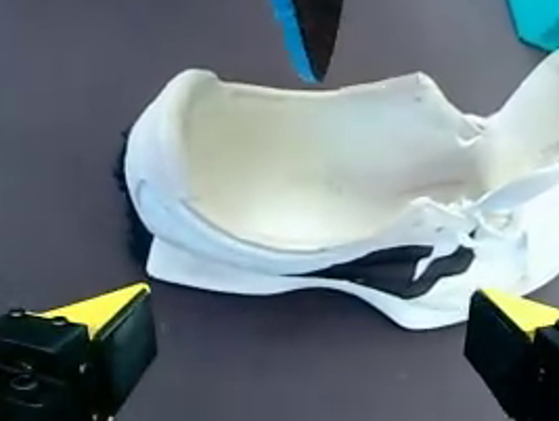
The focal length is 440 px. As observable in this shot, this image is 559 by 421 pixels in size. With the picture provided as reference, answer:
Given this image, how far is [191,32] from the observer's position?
11.93 inches

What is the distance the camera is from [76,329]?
0.078 meters

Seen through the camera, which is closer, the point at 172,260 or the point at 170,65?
the point at 172,260

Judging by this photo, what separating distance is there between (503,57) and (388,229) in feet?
1.003

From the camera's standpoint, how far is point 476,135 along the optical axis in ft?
0.650

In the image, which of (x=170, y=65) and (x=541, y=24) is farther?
(x=541, y=24)

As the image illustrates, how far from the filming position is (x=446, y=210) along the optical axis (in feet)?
0.559

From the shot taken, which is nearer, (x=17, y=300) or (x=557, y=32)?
(x=17, y=300)

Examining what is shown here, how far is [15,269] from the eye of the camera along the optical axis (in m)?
0.226

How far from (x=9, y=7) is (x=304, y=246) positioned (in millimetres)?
300

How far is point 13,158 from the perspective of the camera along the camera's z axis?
0.245 m

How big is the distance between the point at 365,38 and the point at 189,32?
0.143 m

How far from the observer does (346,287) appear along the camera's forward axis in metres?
0.252

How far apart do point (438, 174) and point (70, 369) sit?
19.0cm

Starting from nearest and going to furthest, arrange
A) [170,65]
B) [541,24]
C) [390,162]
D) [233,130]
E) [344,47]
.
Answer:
1. [233,130]
2. [390,162]
3. [170,65]
4. [344,47]
5. [541,24]

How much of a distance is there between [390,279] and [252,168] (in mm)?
89

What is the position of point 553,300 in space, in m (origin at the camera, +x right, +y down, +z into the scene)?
(0.207, 0.078, 0.289)

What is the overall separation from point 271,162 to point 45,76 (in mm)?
184

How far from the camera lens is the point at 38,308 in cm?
22.2

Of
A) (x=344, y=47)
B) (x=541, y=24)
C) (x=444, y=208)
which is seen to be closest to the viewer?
(x=444, y=208)

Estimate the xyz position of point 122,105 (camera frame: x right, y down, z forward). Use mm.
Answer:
(-105, -66, 273)

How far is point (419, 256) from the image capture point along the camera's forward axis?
203mm

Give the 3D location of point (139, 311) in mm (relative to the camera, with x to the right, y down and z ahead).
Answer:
(-34, 26, 103)
